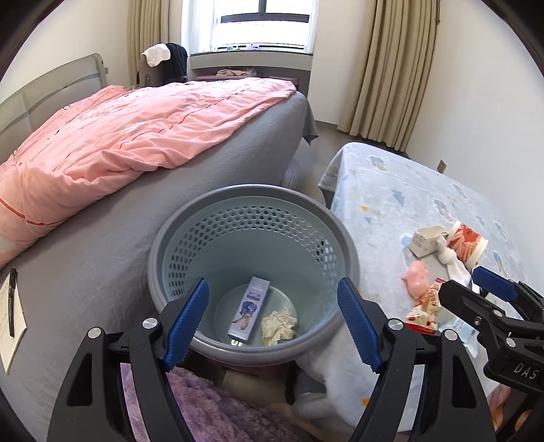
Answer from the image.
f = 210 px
Query: Tell me the distance from the viewpoint to the grey-blue perforated basket at x=251, y=194.
Result: 0.338 metres
Query: Tell me the distance from the viewpoint to the small purple box at x=249, y=311.
Result: 0.413 metres
Query: Tell me the distance from the viewpoint to the point at x=345, y=284.
Result: 0.105 metres
Query: Tell me the distance from the viewpoint to the crumpled paper at x=279, y=326.
Result: 0.393 metres
Query: Tell me the distance from the viewpoint to the pink quilt at x=135, y=129.
Result: 0.343 metres
Query: Tell me the distance from the viewpoint to the point at x=301, y=126.
Result: 0.979 metres
Query: How far off is the point at x=207, y=67 from whoever took this picture?
Result: 1.774 metres
